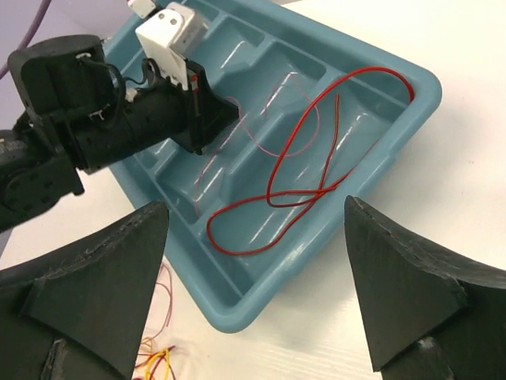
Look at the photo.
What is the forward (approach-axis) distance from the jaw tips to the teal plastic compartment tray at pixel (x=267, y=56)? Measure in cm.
33.8
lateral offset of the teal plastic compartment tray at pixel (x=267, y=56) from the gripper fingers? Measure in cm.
right by 0.6
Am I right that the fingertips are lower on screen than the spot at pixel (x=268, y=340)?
no
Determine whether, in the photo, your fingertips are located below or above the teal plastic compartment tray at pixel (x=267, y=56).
below
